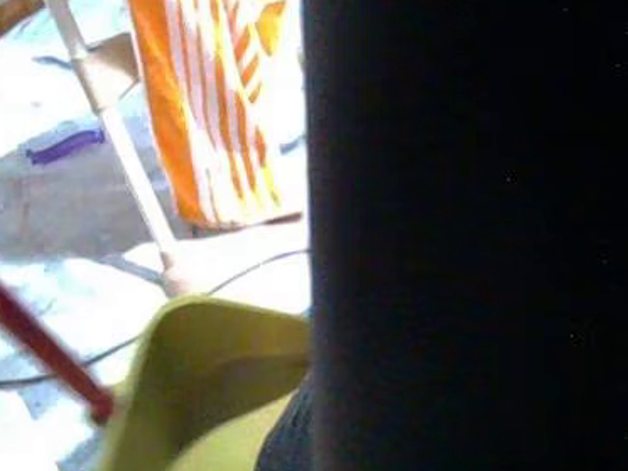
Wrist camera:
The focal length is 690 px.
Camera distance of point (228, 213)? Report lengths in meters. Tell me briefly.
The distance between the lens and point (228, 213) is 1.270 m.
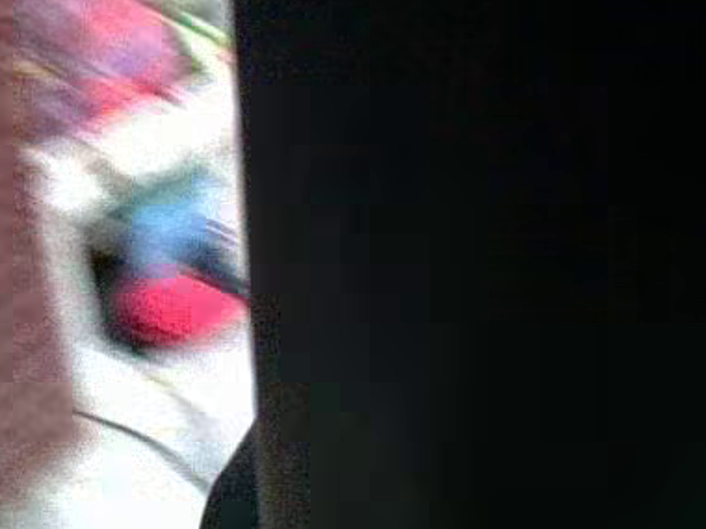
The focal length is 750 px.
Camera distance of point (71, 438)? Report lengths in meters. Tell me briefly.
The distance between the lens and point (71, 438) is 0.925 m.
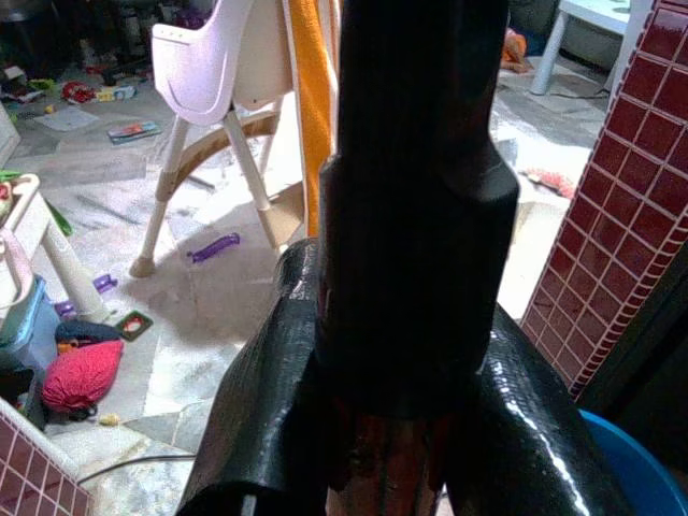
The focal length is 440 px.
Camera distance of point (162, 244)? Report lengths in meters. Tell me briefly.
The distance between the lens and point (162, 244) is 1.328 m.
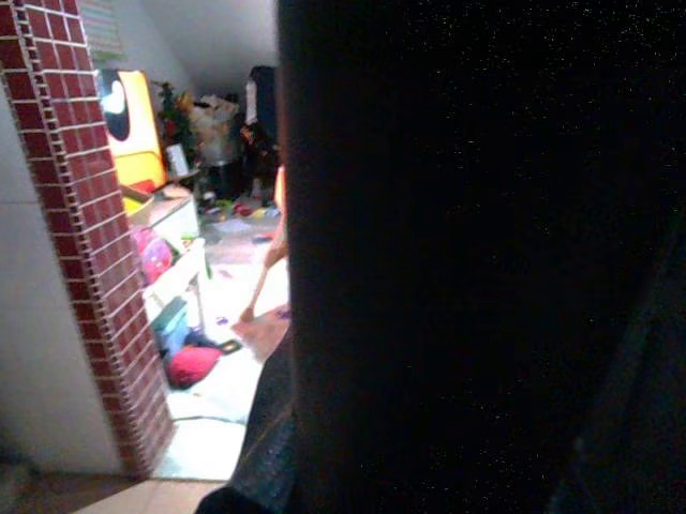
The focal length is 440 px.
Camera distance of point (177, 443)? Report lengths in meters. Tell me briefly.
The distance between the lens and point (177, 443) is 1.188 m.
